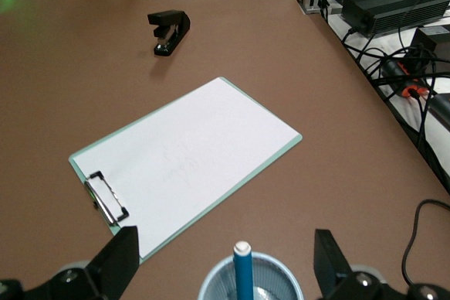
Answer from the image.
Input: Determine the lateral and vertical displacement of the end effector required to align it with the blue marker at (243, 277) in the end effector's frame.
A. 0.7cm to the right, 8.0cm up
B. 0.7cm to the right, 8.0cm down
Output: B.
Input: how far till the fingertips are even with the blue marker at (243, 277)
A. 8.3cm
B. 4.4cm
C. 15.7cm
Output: A.
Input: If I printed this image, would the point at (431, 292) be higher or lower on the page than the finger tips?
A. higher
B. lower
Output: B.
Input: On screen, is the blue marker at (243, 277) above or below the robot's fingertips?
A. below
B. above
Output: A.
